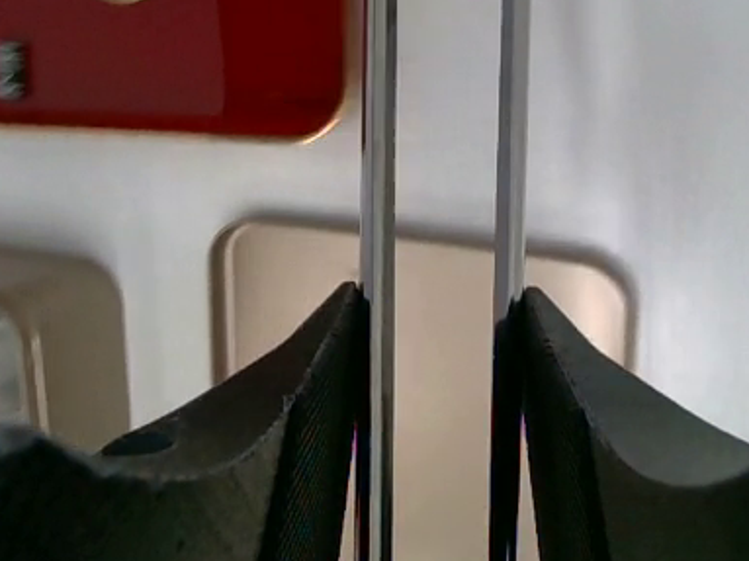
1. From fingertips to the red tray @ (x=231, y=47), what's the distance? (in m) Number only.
0.218
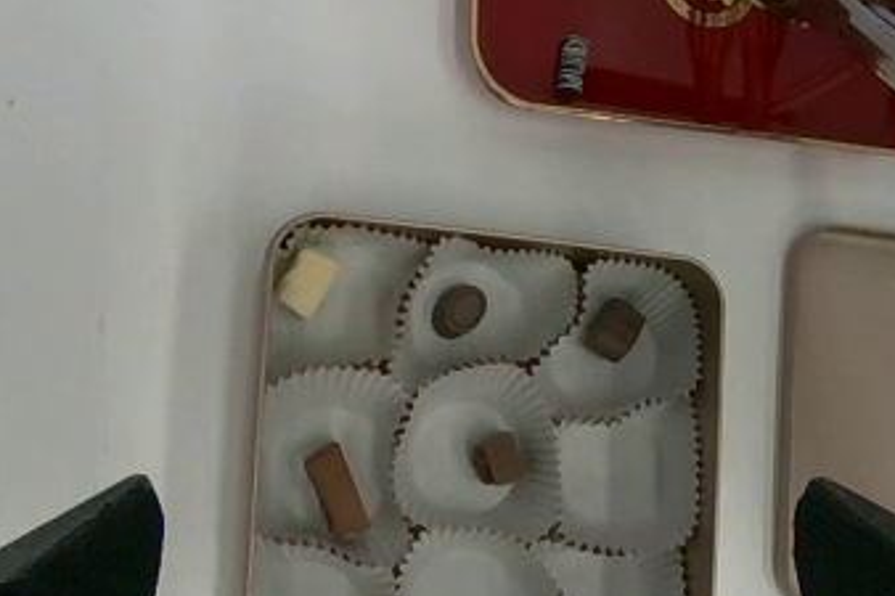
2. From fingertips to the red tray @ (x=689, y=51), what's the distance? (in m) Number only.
0.389
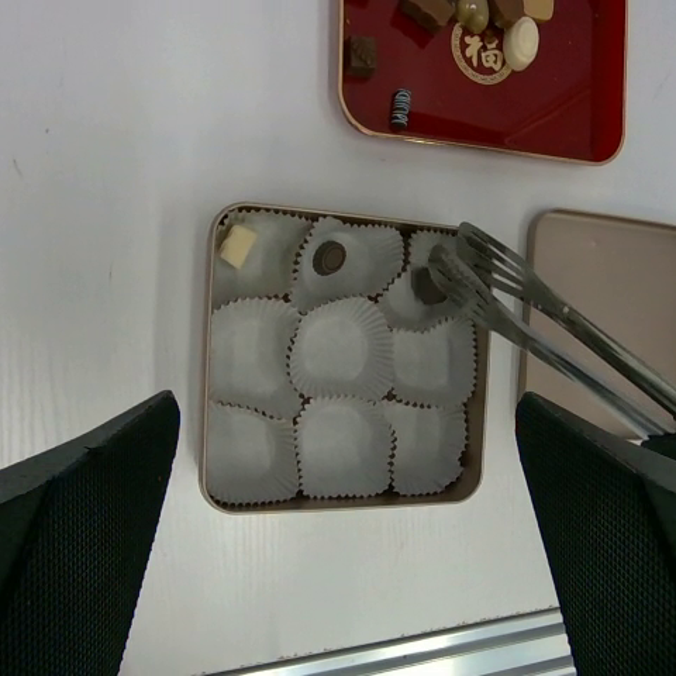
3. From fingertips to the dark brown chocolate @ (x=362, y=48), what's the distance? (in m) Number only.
0.321
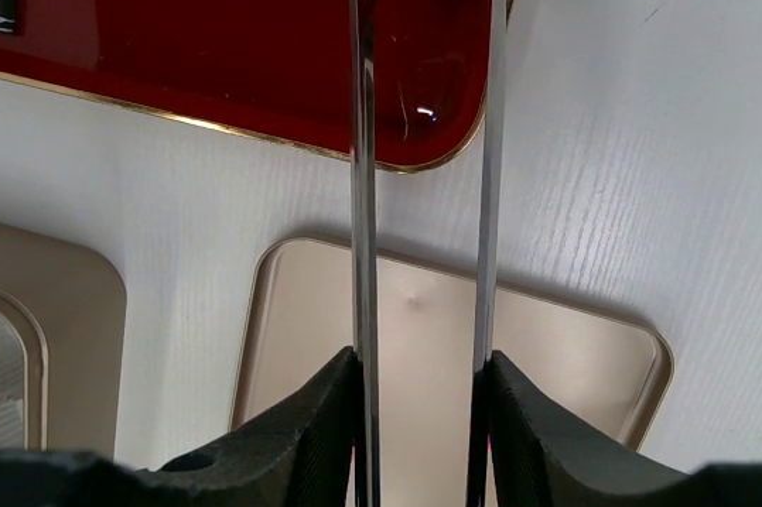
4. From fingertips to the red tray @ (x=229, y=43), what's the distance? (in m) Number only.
0.149
